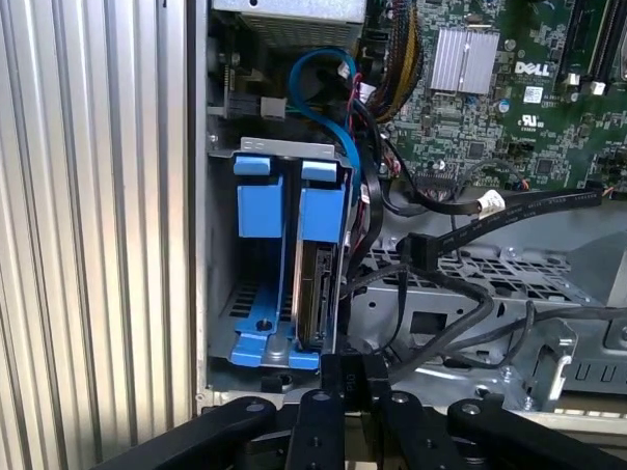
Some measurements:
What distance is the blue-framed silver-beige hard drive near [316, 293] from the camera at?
21.9 centimeters

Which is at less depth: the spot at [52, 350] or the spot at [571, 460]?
The spot at [571, 460]

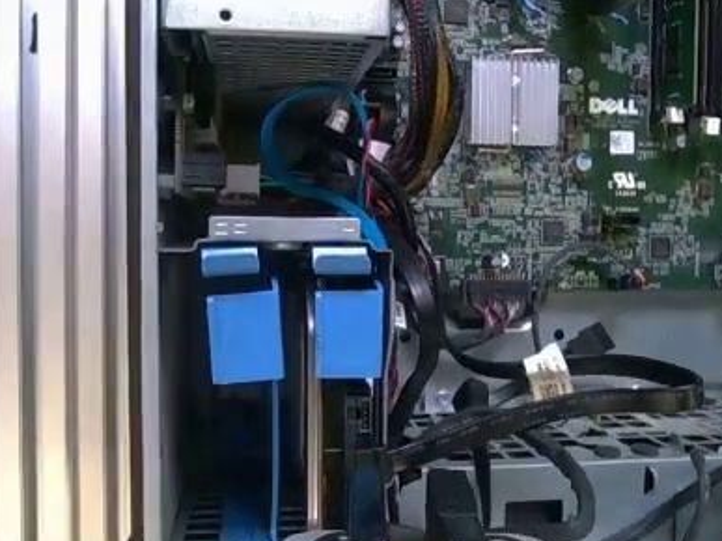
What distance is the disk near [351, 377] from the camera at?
21.9 centimeters

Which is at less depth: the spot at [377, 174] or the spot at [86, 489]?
The spot at [377, 174]

